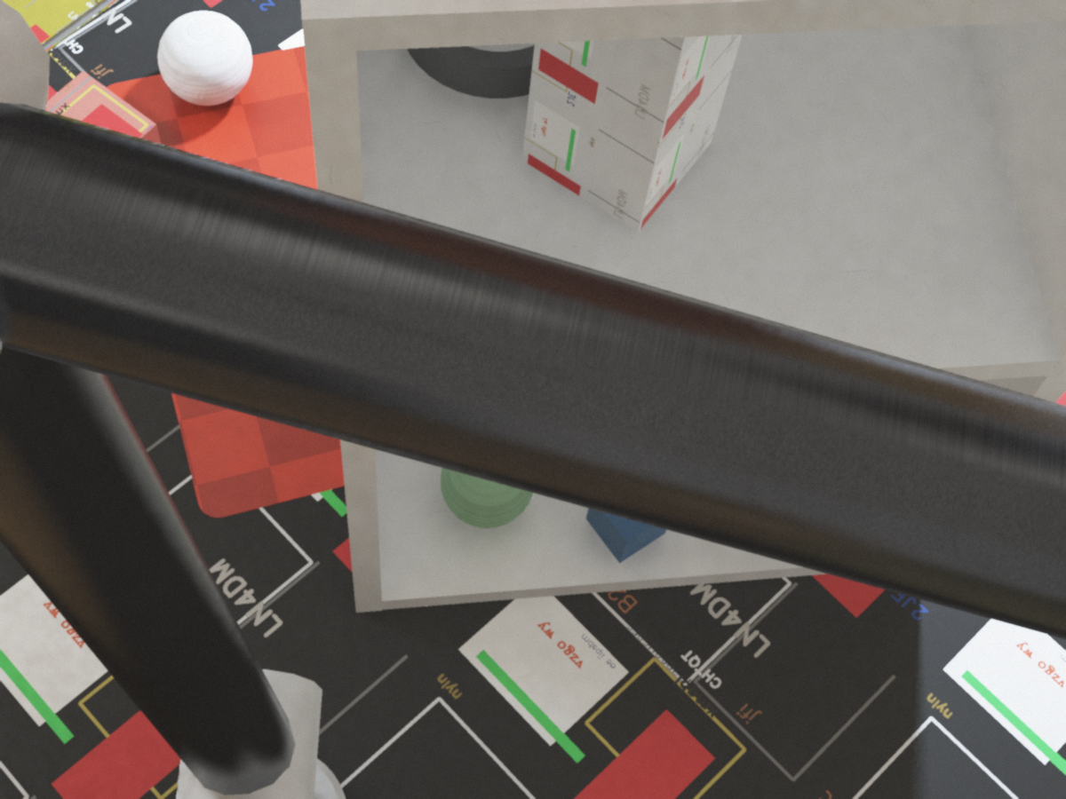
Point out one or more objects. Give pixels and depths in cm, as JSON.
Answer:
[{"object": "ball", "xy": [204, 58], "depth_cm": 107.1}]

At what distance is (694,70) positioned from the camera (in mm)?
680

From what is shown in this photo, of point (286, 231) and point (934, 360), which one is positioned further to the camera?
point (934, 360)

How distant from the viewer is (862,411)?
1.049ft

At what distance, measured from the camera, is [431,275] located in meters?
0.313

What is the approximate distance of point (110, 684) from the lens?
937mm

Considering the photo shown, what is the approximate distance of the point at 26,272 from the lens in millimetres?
304

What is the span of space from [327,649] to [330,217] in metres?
0.671

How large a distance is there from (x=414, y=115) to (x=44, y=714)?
0.417 metres

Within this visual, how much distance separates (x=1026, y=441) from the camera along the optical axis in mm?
324

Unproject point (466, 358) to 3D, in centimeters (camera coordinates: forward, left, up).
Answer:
(31.0, 1.3, 0.8)

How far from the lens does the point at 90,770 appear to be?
914 mm

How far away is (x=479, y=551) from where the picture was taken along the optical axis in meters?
0.972

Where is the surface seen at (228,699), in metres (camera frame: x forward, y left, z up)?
(0.607, 0.115, -0.114)

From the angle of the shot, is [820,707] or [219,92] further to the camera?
[219,92]

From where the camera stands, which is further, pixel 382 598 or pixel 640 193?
pixel 382 598

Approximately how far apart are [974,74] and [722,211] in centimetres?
16.3

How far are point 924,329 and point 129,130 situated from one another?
580mm
